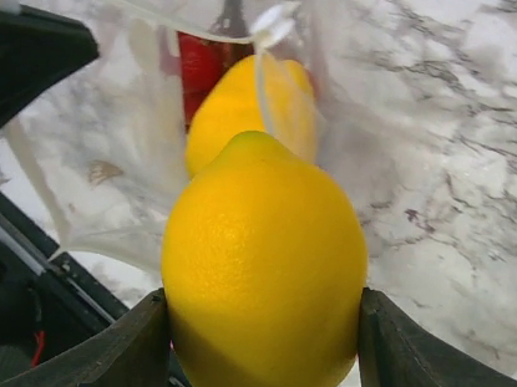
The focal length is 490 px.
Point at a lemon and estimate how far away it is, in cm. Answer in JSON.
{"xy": [265, 245], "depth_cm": 12.2}
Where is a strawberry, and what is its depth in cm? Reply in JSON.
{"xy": [202, 62], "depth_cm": 34.4}
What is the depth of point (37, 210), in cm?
51.6
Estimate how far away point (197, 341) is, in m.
0.13
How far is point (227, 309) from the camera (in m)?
0.12
